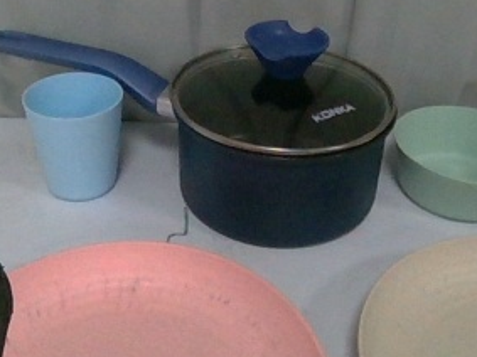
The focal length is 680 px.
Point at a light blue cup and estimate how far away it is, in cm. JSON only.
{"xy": [76, 160], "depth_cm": 52.0}
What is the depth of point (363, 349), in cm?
38.7
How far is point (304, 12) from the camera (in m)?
0.571
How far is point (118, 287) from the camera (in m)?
0.451
